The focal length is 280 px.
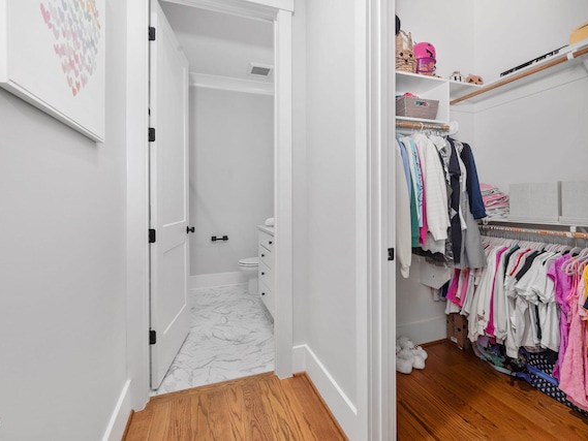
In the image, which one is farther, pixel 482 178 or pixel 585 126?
pixel 482 178

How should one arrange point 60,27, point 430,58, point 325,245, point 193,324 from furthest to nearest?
point 193,324 → point 430,58 → point 325,245 → point 60,27

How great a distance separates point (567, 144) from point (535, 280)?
0.87m

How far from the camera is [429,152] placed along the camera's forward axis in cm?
165

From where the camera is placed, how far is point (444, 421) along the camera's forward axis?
1.41m

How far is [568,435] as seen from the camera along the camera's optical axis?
51.9 inches

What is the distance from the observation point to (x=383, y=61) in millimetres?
1117

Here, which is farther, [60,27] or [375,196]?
[375,196]

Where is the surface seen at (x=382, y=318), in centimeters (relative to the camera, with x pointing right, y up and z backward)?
(35, -39, -112)

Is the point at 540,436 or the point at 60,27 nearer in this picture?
the point at 60,27

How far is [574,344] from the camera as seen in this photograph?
4.53 ft

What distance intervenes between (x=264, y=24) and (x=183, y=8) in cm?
65

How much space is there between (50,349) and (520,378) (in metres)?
2.34

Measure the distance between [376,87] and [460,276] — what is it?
148cm

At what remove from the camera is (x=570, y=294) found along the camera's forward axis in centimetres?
139

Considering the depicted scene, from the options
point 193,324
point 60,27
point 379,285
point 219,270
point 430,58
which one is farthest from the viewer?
point 219,270

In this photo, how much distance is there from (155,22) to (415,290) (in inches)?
96.6

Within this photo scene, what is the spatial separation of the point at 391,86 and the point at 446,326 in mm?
1962

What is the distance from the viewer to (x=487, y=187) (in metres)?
2.04

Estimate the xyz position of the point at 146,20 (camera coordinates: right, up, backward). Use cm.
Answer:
(-80, 108, -154)

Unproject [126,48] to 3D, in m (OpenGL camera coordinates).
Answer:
(-0.87, 0.90, -1.48)

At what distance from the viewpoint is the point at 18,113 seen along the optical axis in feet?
2.14

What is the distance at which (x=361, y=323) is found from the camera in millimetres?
1167
